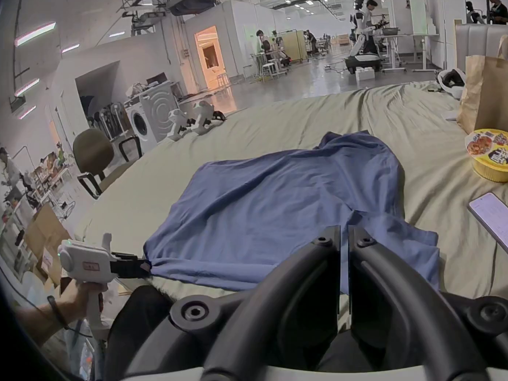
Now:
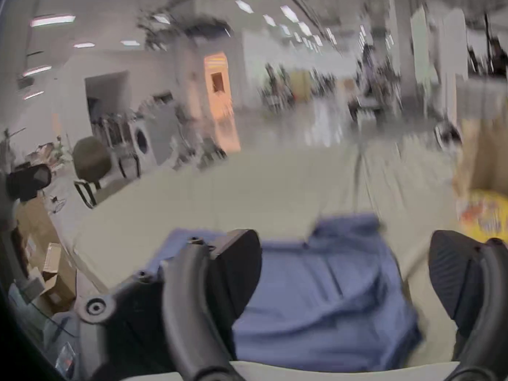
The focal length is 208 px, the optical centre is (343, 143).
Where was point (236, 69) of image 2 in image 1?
[227, 39]
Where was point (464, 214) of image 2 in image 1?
[472, 144]
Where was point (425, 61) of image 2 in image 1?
[422, 14]
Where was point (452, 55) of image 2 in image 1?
[450, 8]
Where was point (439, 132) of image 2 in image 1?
[440, 76]
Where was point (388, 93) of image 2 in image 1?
[385, 50]
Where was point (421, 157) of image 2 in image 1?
[423, 100]
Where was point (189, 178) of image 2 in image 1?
[191, 143]
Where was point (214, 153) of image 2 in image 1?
[213, 119]
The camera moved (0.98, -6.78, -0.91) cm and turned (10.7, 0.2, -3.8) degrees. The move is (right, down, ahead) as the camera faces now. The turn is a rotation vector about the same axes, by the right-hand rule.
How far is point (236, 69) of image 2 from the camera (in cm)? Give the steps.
Same point in image 1: (227, 39)
Lens distortion: too large to triangulate
Estimated depth ≈ 637.5 cm
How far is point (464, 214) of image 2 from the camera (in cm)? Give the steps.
Same point in image 1: (472, 144)
Lens distortion: too large to triangulate
Estimated depth ≈ 44.6 cm
